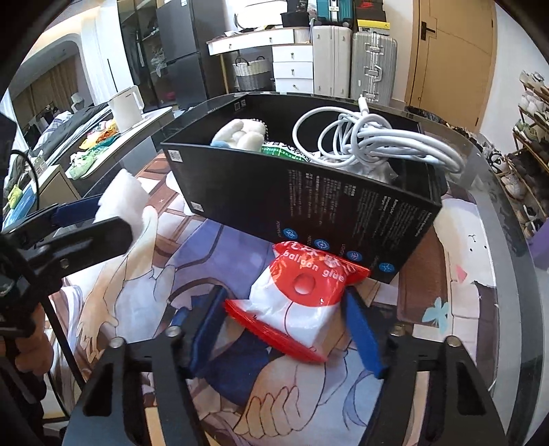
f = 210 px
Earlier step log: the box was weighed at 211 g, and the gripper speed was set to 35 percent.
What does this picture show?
A gripper with dark fingers reaches toward a small red packet beside an open black box of items on a patterned tabletop, with a lived-in room behind.
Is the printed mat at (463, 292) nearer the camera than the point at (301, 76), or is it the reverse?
The printed mat at (463, 292) is closer to the camera.
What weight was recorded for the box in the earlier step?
211 g
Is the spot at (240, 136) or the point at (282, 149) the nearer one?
The spot at (240, 136), by the look of it.
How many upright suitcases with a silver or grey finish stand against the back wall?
There are two of them.
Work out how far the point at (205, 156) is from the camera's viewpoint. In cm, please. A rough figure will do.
It's roughly 11 cm from the lens.
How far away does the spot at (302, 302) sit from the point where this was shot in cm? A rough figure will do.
Close to 10 cm.
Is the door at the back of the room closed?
Yes, it's closed.
